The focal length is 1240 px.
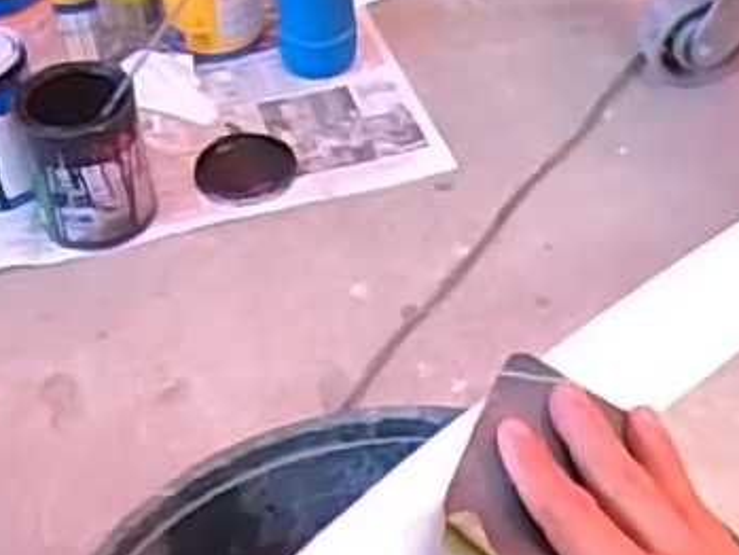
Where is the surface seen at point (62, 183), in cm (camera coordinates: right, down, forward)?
(-25.9, -8.0, 103.8)

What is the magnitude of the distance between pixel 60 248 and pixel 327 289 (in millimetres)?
245

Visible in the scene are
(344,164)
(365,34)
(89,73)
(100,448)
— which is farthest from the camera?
(365,34)

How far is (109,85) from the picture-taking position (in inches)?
41.12

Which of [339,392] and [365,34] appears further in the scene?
[365,34]

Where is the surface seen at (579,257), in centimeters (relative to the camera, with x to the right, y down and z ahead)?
(17.4, -1.7, 105.1)

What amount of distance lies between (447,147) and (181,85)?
0.910 feet

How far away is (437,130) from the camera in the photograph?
1.187 metres

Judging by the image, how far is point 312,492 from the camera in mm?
569

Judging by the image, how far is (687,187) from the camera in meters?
1.106

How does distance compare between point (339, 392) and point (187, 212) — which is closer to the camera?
point (339, 392)

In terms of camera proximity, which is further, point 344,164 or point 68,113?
point 344,164

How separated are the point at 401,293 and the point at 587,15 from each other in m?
0.437

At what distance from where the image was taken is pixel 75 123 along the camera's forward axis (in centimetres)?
102.7

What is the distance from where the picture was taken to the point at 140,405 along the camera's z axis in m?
0.972

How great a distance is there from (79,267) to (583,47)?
1.815ft

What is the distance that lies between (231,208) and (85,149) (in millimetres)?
155

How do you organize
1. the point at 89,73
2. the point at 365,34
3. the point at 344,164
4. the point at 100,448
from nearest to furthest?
the point at 100,448
the point at 89,73
the point at 344,164
the point at 365,34

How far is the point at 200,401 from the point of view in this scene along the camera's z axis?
38.03 inches

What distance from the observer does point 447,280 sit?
1.047 m

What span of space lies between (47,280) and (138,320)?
99 mm

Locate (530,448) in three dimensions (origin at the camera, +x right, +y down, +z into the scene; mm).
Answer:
(59, 62, 459)

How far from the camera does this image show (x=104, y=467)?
92.5 cm
